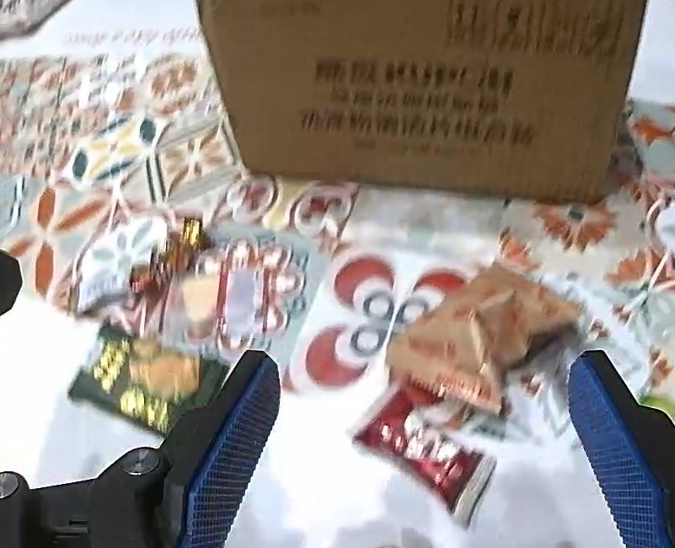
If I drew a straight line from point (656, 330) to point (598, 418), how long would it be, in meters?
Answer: Best guess: 0.191 m.
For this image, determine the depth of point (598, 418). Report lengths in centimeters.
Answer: 9.4 cm, roughly.
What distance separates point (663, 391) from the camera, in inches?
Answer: Roughly 8.8 in from the viewpoint.
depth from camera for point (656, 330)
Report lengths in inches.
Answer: I'd estimate 9.6 in.
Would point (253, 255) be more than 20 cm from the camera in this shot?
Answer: Yes
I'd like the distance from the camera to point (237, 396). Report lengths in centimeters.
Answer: Around 10.1 cm.
